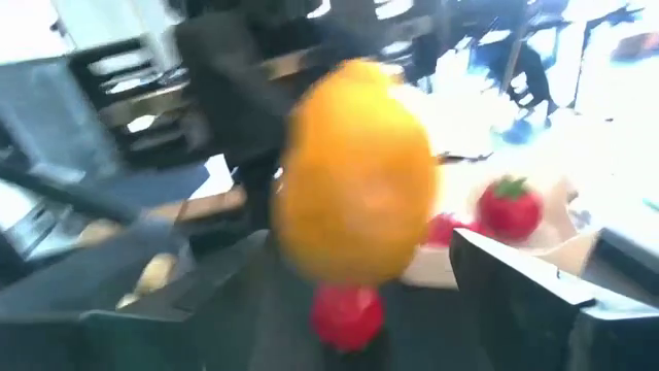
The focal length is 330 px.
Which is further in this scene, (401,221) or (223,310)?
(401,221)

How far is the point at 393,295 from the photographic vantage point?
1.184 ft

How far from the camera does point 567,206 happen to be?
1.171ft

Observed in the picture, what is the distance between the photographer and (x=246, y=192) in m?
0.485

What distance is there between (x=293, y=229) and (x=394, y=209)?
0.032 m

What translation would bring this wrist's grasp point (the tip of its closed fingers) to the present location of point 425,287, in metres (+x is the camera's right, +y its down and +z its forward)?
(0.088, 0.091, 0.254)

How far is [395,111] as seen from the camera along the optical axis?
10.2 centimetres

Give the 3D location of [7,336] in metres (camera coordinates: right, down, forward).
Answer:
(-0.034, 0.015, 0.034)

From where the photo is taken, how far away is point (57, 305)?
0.383m

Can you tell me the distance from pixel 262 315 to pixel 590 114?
3.174 meters

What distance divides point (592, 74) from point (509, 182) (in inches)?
160.64

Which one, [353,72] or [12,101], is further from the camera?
[12,101]

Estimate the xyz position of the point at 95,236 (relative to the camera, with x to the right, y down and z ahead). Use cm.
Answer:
(-42.4, 8.8, 58.3)

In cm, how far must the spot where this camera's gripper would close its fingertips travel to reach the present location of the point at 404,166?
2.8

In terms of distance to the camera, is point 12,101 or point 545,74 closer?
point 12,101

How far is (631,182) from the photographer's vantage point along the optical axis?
1.803 m

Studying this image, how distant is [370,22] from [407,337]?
10.79 inches

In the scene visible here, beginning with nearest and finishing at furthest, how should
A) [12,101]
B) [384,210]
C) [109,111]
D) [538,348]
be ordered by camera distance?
[538,348] < [384,210] < [109,111] < [12,101]

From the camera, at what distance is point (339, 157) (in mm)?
96

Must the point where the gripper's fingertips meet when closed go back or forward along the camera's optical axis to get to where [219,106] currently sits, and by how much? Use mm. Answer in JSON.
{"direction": "forward", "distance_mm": 36}

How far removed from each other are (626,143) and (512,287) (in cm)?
281.8

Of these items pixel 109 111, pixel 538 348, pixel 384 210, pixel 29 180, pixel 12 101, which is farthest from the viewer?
pixel 12 101

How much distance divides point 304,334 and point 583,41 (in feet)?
10.853

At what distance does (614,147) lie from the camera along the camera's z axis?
2.155m

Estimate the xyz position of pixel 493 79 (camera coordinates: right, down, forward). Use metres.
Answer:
(1.261, -0.849, 2.638)

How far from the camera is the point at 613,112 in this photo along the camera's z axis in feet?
8.453

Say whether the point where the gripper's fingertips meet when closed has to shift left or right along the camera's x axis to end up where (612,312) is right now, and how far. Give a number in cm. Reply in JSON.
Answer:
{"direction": "right", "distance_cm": 3.7}
